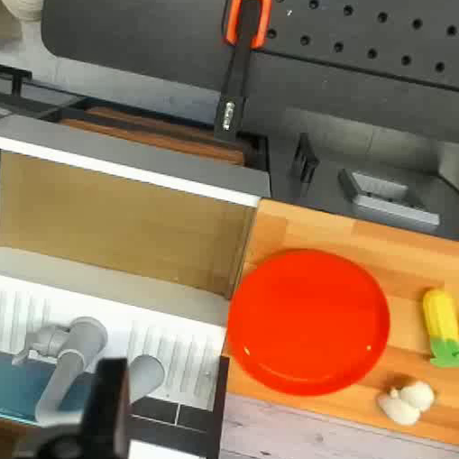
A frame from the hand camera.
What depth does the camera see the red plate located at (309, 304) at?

74.4 centimetres from the camera.

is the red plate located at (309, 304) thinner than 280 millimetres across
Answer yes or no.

yes

